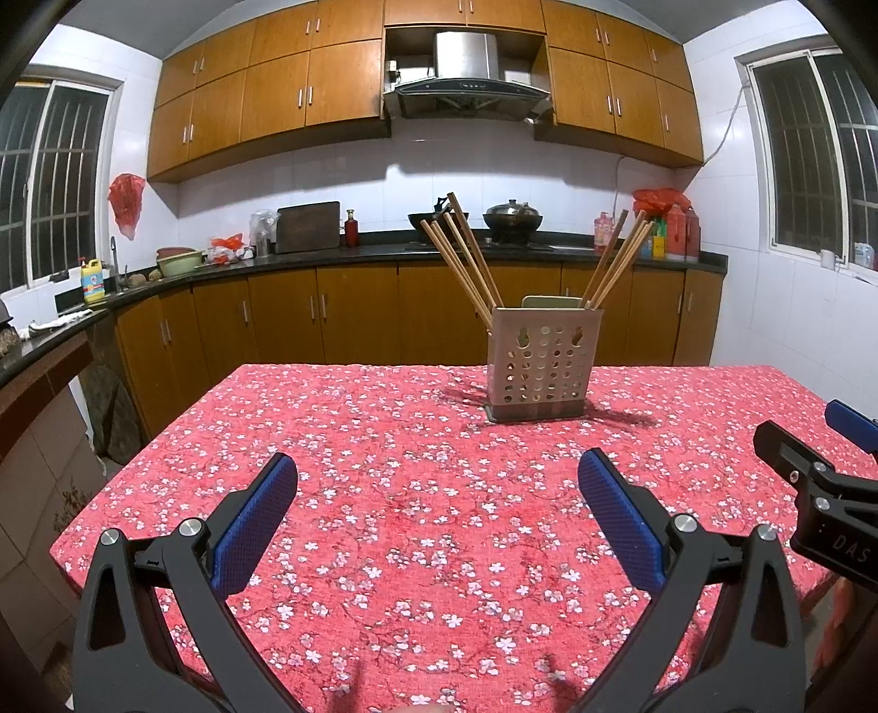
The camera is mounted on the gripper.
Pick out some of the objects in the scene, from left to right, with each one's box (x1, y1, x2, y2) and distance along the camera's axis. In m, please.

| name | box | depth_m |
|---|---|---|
| dark cutting board | [277, 201, 340, 253] | 1.836 |
| dark red bottle | [344, 209, 359, 248] | 1.837 |
| stainless steel range hood | [384, 31, 551, 121] | 1.247 |
| wooden chopstick | [420, 220, 492, 330] | 0.385 |
| cooking pot with lid | [483, 199, 543, 242] | 1.589 |
| beige plastic utensil holder | [486, 296, 603, 423] | 0.377 |
| pink plastic bottle | [594, 212, 614, 254] | 1.834 |
| red plastic bag | [633, 188, 692, 217] | 1.667 |
| pink plastic bottle | [666, 203, 686, 261] | 1.549 |
| pink plastic bottle | [685, 207, 701, 262] | 1.603 |

